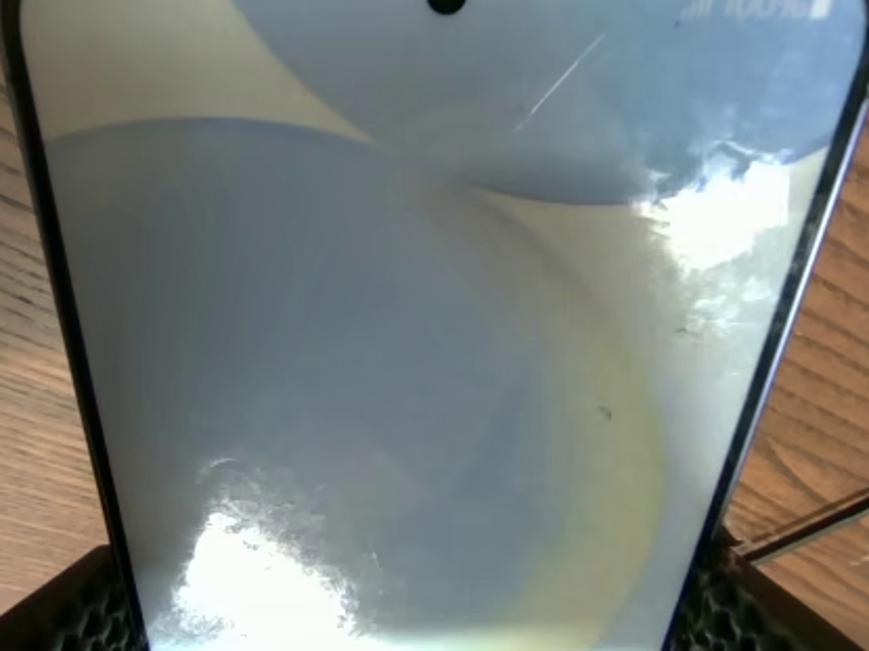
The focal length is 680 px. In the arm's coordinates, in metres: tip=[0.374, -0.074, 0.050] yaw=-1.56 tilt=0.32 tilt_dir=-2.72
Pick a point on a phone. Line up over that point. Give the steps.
Phone: at (434, 193)
Where the gripper would land: (372, 582)
Offset right in the picture ~ 0.007 m
Offset up in the picture ~ 0.057 m
Picture right, in the arm's axes = (cos(yaw), sin(yaw)) = (cos(-1.56), sin(-1.56)) = (0.011, -1.000)
Picture up, in the arm's axes = (-sin(yaw), cos(yaw)) = (1.000, 0.011)
Move = offset right * picture right + offset up * picture up = 0.007 * (0.011, -1.000) + 0.057 * (1.000, 0.011) = (0.057, -0.006) m
Target = tip + move = (0.374, -0.074) + (0.057, -0.006) = (0.431, -0.080) m
Length of the move = sqrt(0.057**2 + (-0.006)**2) = 0.057 m
Lined up already (within 0.02 m)? 0.057 >= 0.02, so no
